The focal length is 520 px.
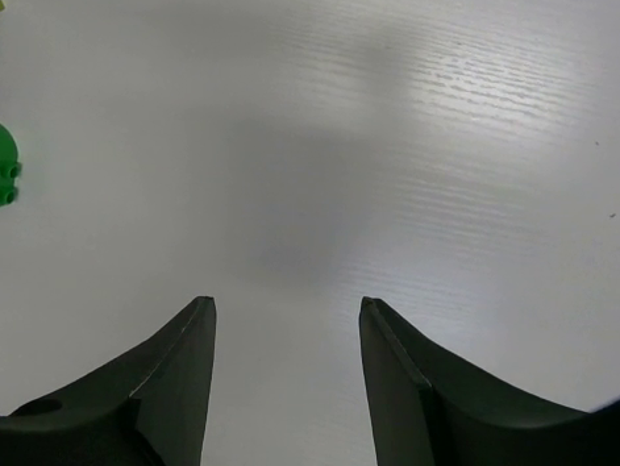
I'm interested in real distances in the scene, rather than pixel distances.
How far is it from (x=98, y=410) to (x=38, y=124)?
0.904 ft

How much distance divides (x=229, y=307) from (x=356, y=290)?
0.078 metres

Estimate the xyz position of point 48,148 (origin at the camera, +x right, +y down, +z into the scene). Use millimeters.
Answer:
(-154, -50, 300)

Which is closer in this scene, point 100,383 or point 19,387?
point 100,383

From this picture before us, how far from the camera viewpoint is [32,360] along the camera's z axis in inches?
13.68

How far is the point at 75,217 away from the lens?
311 mm

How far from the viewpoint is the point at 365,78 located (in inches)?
10.46

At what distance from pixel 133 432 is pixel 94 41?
26.3cm

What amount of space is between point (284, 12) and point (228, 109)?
0.058m

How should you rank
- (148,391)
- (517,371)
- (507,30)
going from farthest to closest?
(517,371) > (507,30) > (148,391)

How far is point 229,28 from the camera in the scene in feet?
0.875

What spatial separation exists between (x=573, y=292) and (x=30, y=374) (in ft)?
1.146

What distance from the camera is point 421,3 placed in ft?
0.827

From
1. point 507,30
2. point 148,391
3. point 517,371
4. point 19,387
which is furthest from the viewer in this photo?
point 19,387

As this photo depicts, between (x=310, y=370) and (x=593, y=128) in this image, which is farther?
(x=310, y=370)

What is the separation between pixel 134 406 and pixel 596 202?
0.264 meters

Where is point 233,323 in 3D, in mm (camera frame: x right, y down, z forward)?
(-47, 55, 317)

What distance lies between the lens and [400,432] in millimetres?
94

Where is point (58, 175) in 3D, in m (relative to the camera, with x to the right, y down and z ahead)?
(-0.150, -0.034, 0.304)

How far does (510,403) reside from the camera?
7.3 cm

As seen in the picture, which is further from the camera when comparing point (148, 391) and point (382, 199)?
point (382, 199)

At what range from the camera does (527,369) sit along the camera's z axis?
11.86 inches

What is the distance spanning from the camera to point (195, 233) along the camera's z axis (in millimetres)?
303
